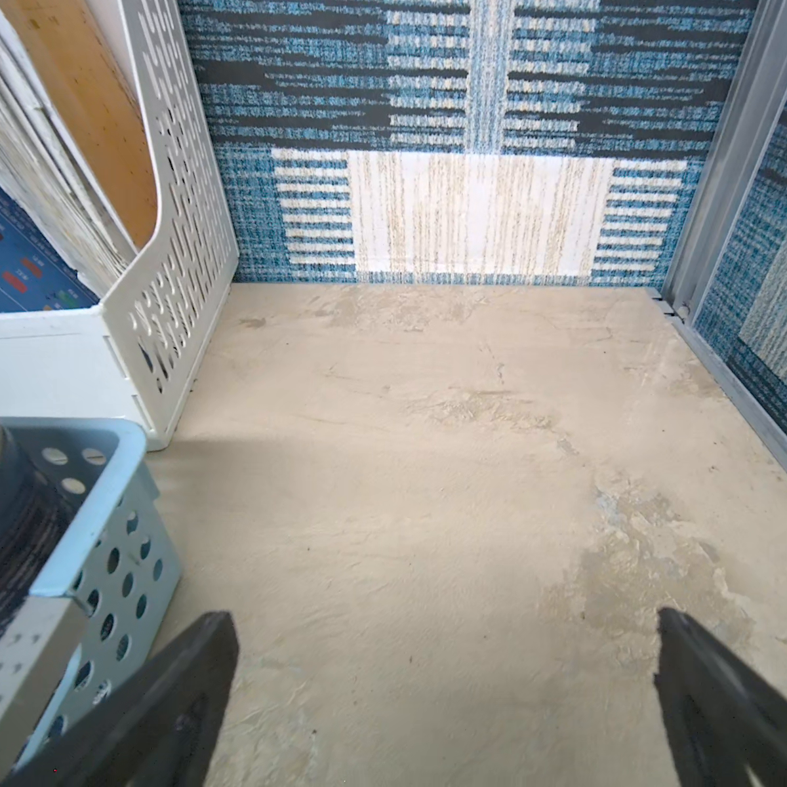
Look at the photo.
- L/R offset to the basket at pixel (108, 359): Left by 18 cm
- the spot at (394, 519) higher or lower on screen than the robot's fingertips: Higher
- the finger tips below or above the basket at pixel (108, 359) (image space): Below
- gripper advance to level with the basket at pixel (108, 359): 15 cm
